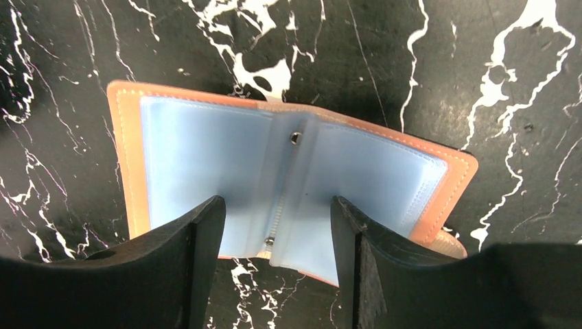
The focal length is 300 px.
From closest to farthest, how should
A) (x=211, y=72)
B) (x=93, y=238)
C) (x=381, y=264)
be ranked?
(x=381, y=264), (x=211, y=72), (x=93, y=238)

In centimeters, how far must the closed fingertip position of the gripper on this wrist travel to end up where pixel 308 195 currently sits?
1.7

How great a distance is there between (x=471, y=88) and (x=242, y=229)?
0.13m

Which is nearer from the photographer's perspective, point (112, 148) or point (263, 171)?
point (263, 171)

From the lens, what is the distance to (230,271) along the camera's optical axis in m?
0.21

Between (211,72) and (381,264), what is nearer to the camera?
(381,264)

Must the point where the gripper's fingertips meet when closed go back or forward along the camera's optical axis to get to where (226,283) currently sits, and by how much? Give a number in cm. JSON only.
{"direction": "forward", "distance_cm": 7.0}

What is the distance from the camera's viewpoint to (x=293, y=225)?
164mm

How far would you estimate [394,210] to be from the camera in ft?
0.47

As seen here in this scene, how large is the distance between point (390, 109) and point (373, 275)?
0.250 ft

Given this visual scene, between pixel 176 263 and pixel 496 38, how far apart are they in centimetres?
13.1

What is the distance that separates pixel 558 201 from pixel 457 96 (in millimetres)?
65

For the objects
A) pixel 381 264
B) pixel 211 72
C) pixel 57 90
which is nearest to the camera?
pixel 381 264

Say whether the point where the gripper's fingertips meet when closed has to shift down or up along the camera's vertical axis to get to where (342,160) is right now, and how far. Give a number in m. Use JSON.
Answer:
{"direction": "up", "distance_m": 0.021}

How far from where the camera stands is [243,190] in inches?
5.87

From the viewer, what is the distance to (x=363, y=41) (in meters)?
0.12

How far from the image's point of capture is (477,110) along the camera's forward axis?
0.386 ft

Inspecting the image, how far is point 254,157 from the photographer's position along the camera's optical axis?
0.14 m

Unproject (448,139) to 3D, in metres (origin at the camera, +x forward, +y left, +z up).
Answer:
(0.126, -0.067, 0.012)

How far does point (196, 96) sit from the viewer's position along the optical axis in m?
0.12

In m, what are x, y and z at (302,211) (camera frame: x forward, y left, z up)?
(0.157, -0.006, -0.023)

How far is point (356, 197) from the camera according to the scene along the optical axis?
145mm

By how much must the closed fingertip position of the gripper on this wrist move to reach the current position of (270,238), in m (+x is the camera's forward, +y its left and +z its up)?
(0.023, 0.005, -0.023)

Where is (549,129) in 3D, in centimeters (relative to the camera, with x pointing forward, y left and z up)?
(11.4, -10.0, 1.5)

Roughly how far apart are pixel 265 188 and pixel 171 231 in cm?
6.2

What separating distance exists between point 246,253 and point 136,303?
0.12 m

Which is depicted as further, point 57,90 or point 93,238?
point 93,238
